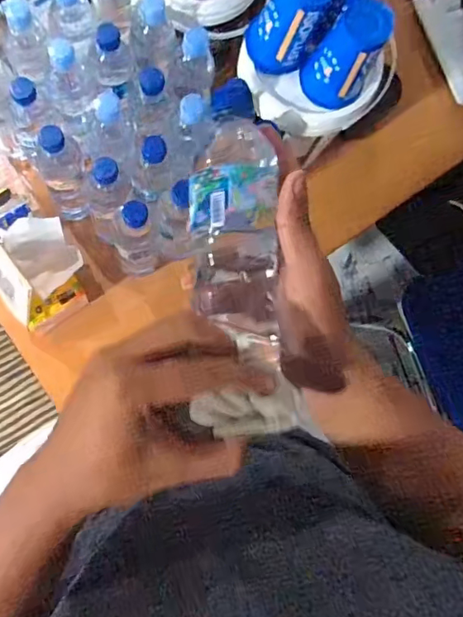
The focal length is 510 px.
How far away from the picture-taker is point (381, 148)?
1.06m

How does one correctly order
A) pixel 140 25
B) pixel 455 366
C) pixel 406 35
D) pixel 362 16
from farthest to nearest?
pixel 455 366 > pixel 406 35 > pixel 140 25 > pixel 362 16

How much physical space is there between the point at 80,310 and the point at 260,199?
1.632 feet

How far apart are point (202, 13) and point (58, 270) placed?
16.76 inches

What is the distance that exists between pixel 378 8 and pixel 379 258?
1312 millimetres

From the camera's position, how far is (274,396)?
302 millimetres

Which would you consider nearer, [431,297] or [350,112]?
[350,112]

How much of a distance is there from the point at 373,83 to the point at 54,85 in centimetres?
44.7

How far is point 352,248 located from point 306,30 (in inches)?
49.43

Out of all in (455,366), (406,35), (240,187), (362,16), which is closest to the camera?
(240,187)

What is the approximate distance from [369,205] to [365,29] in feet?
1.66

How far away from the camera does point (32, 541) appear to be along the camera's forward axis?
30.2 centimetres

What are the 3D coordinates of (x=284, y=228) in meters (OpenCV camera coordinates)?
(0.031, -0.051, 0.336)

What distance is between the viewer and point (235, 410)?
29.9 cm

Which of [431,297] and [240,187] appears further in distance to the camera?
[431,297]

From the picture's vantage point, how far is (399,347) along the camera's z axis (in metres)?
1.39

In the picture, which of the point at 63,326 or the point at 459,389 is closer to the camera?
the point at 63,326

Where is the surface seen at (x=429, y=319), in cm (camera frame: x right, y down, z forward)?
(48.5, 2.8, 136.7)

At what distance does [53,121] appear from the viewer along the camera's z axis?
2.315 ft

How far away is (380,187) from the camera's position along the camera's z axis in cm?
109.3

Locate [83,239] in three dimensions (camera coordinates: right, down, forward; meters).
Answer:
(-0.255, -0.118, 0.842)

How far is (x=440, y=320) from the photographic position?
1345 millimetres

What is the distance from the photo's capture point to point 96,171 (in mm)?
641
